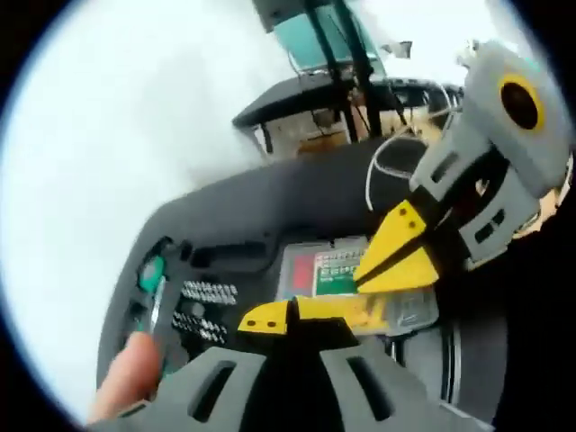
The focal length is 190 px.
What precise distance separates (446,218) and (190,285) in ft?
0.767

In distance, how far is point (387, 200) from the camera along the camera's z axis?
0.573 feet

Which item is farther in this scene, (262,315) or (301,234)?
(301,234)

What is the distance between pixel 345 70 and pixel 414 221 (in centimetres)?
71.6

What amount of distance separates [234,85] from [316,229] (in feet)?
3.914

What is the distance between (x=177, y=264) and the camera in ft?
0.686

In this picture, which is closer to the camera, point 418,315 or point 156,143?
point 418,315

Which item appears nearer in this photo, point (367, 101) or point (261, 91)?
point (367, 101)

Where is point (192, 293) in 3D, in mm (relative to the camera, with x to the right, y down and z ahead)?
(-105, 83, 169)

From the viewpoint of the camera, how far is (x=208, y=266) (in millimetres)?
184

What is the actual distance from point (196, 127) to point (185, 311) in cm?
79.4

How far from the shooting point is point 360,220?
0.165m

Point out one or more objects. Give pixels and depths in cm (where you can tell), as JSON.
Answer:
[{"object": "white counter", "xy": [108, 135]}, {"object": "clear plastic bit case", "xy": [355, 290]}, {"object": "open toolbox", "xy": [270, 202], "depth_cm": 23.7}]

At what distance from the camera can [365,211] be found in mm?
171

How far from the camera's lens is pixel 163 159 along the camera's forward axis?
0.542m

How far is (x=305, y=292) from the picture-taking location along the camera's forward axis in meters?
0.131

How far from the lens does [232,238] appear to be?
0.635ft

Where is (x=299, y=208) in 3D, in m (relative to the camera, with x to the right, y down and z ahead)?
(0.008, -0.008, 0.207)
